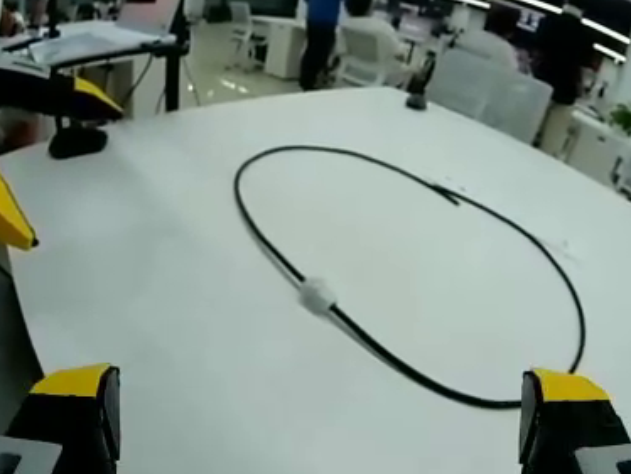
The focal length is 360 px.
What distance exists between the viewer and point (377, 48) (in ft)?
8.192

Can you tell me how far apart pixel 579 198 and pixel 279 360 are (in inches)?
31.78

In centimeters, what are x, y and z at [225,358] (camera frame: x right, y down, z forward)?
(-6.6, 9.2, 25.1)

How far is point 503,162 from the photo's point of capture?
749 mm

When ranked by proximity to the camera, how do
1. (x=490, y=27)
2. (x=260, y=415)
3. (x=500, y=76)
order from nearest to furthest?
1. (x=260, y=415)
2. (x=500, y=76)
3. (x=490, y=27)

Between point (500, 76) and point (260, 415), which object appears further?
point (500, 76)

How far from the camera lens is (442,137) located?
80.2cm

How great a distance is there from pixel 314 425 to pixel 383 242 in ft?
0.784

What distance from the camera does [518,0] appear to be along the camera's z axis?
13.291ft

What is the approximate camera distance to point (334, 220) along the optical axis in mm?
429

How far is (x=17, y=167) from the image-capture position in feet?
1.259

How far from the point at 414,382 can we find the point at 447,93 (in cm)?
123.2

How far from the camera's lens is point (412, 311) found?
325 millimetres

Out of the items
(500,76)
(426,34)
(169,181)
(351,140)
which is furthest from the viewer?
(426,34)

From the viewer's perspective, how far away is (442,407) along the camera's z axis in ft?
0.794

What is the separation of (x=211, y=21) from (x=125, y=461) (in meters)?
5.994

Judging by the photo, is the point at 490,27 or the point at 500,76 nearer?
the point at 500,76

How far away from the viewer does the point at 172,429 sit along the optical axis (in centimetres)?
19.5

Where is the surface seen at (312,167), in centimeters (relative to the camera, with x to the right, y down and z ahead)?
(-0.4, -10.5, 53.7)

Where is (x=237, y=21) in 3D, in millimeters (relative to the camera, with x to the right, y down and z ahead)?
(-1013, -2764, 3923)

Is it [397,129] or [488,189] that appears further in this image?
[397,129]

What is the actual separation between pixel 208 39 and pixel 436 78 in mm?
4575

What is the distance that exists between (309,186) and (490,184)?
1.212 feet
